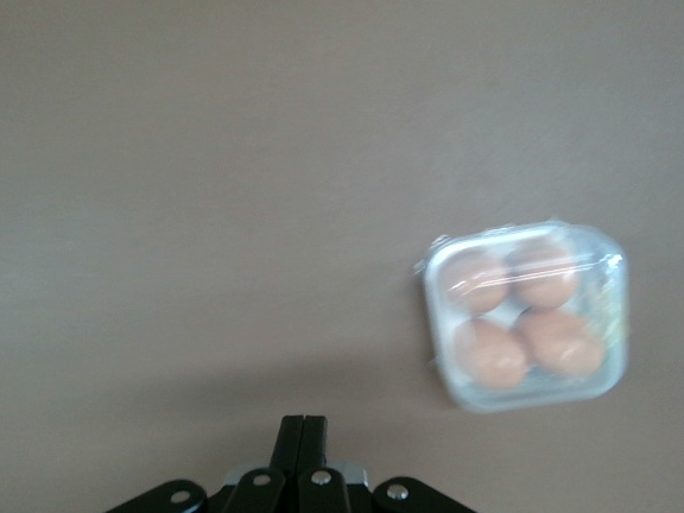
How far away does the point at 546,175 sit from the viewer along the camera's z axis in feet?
1.068

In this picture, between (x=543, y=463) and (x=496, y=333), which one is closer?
(x=496, y=333)

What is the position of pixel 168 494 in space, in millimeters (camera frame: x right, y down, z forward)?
(-42, 57, 107)

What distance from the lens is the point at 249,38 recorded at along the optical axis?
35.1 cm

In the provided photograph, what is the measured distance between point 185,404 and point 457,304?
8.49 inches

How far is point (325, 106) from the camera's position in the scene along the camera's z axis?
0.343 m

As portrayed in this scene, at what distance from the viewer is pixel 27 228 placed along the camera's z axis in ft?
1.193

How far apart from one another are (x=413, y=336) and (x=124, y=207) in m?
0.243

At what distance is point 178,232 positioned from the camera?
351mm

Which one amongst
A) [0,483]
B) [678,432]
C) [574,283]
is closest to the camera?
[574,283]

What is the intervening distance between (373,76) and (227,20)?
4.79 inches

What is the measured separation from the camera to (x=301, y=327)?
13.31 inches

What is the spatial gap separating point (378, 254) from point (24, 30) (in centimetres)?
34.0

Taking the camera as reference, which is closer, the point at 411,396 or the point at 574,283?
the point at 574,283

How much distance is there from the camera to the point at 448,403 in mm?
325

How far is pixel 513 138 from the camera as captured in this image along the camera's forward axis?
329mm

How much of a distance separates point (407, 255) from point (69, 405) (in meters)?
0.289

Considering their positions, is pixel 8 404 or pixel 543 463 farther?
pixel 8 404

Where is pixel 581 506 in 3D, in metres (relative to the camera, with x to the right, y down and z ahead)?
(0.165, 0.173, 0.314)

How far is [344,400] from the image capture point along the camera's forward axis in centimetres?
33.3

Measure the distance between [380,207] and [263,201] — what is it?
88 millimetres

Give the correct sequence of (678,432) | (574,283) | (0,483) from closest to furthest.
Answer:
(574,283) → (678,432) → (0,483)

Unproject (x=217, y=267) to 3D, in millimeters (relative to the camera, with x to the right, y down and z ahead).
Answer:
(-94, 9, 346)
